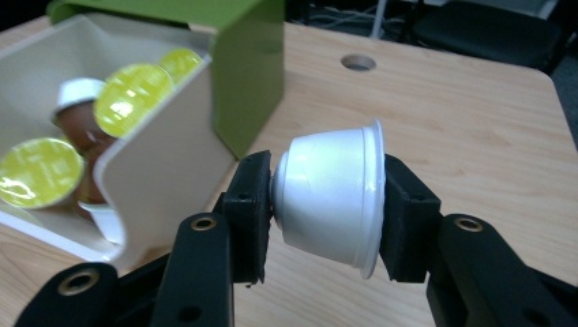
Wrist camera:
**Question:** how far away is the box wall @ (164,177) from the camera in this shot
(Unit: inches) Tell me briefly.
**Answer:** 7.2 inches or so.

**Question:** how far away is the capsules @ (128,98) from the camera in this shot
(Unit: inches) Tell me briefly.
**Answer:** 7.3 inches or so.

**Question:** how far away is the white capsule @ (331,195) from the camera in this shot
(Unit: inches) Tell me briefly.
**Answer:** 3.3 inches or so.

